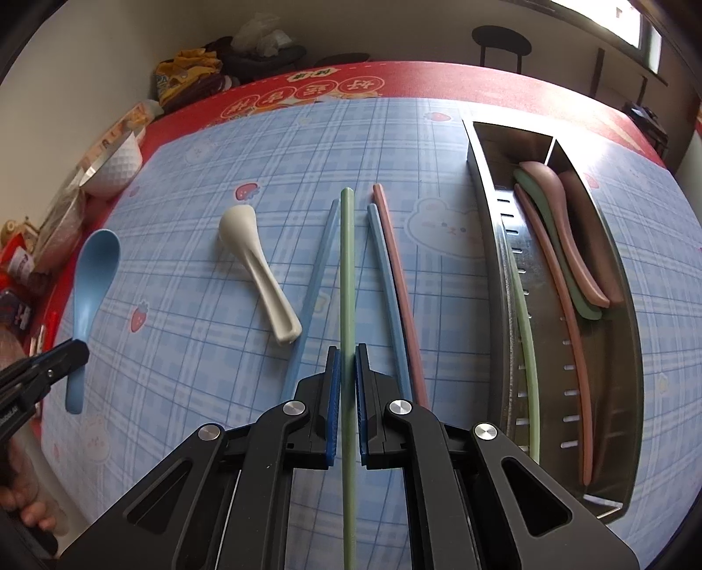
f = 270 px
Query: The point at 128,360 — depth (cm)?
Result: From where the picture was taken, the point at 128,360 is about 17.6cm away.
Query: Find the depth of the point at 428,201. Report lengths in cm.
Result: Looking through the camera, the point at 428,201 is about 19.0cm away.
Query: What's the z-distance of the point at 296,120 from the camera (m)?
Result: The distance between the lens and the point at 296,120 is 0.288m.
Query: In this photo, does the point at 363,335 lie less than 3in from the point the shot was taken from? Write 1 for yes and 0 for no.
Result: 0
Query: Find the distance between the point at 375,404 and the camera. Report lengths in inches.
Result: The distance from the camera to the point at 375,404 is 3.2in.
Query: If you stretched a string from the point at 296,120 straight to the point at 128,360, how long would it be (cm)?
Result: The estimated distance from the point at 128,360 to the point at 296,120 is 32.5cm.
